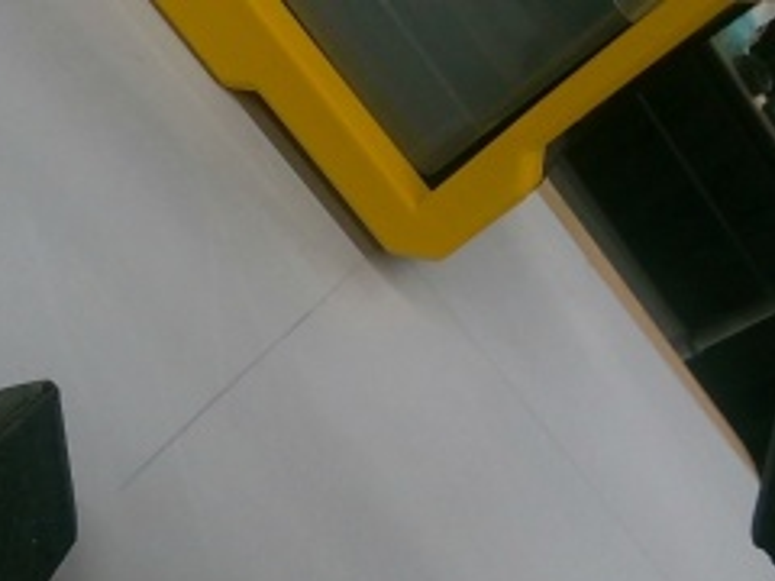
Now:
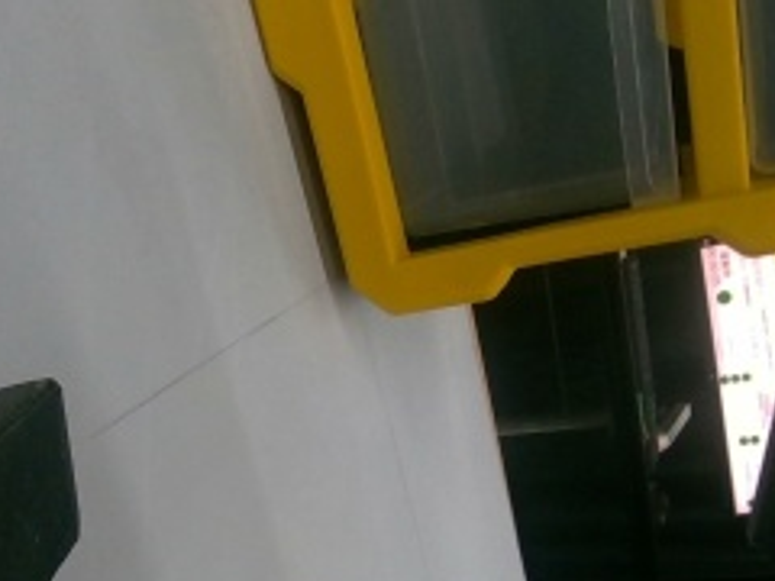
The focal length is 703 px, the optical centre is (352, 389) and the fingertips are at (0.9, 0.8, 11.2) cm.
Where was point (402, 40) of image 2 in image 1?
out of view
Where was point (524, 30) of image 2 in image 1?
out of view
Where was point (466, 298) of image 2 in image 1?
[505, 206]
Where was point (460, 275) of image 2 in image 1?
[486, 186]
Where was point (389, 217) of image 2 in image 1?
[391, 166]
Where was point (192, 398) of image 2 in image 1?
[234, 418]
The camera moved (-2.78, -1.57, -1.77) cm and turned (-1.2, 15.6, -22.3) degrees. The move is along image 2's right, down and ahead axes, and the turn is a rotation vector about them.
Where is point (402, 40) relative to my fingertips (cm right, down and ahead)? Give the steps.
Same point in image 1: out of view, so can't triangulate
Estimated depth ≈ 19.8 cm
Right of the camera = (x - centre x) · depth / focal length = (402 - 352) · 19.8 / 703 = 1.4 cm
Down from the camera = (y - centre y) · depth / focal length = (40 - 389) · 19.8 / 703 = -9.8 cm
From the fingertips = (right, down, depth) - fingertips = (1.4, -9.8, 19.8) - (0.9, 0.8, 11.2) = (0.5, -10.6, 8.6) cm
Between the fingers? no
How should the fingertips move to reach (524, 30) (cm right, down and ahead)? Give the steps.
Same point in image 1: out of view, so can't triangulate
Estimated depth ≈ 18.6 cm
Right of the camera = (x - centre x) · depth / focal length = (524 - 352) · 18.6 / 703 = 4.6 cm
Down from the camera = (y - centre y) · depth / focal length = (30 - 389) · 18.6 / 703 = -9.5 cm
From the fingertips = (right, down, depth) - fingertips = (4.6, -9.5, 18.6) - (0.9, 0.8, 11.2) = (3.7, -10.3, 7.4) cm
Between the fingers? no
